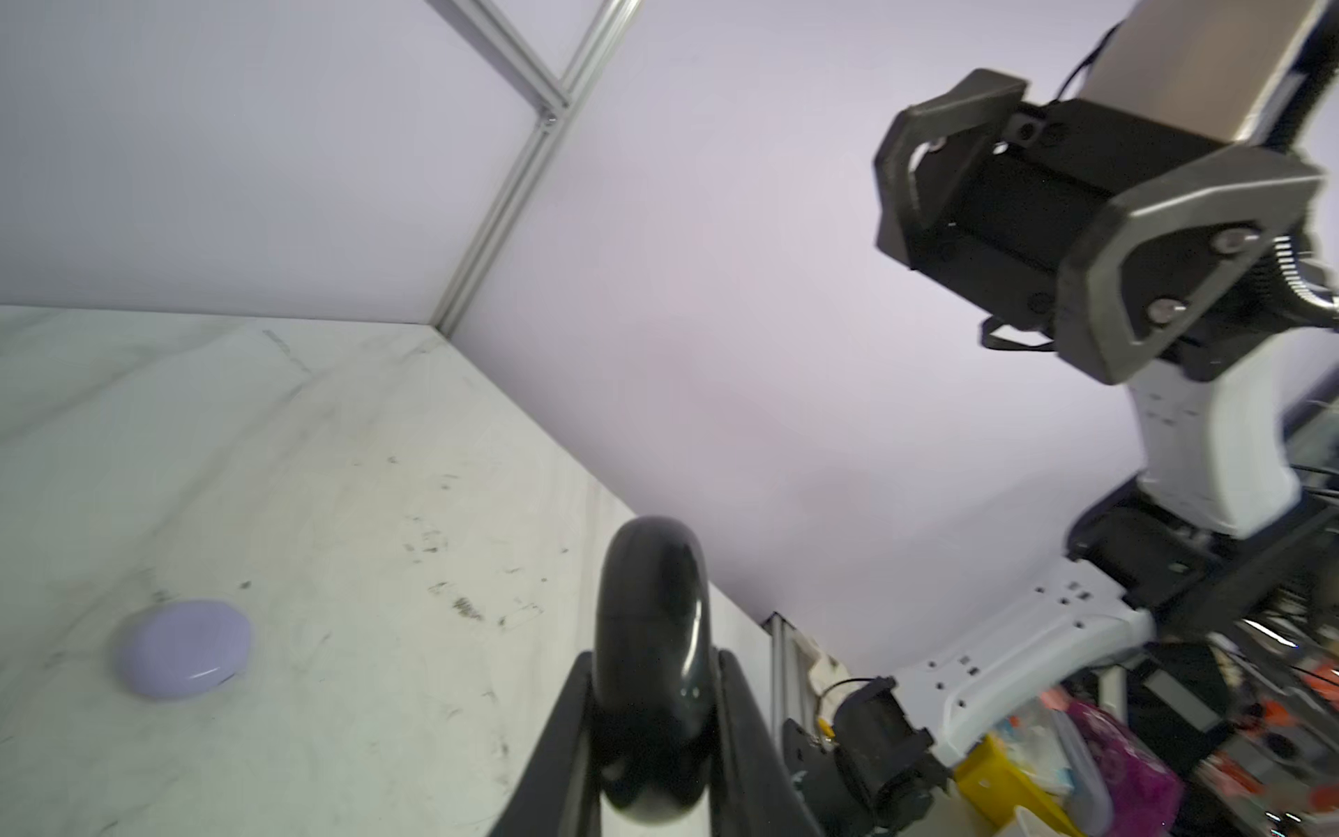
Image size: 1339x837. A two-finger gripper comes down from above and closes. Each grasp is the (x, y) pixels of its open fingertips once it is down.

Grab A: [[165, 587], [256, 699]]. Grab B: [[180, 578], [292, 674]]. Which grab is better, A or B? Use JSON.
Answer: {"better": "A", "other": "slips"}

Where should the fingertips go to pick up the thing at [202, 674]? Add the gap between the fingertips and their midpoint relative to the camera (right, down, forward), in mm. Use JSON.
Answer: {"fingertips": [[103, 638], [268, 661]], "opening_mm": 71, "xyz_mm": [-252, 121, 256]}

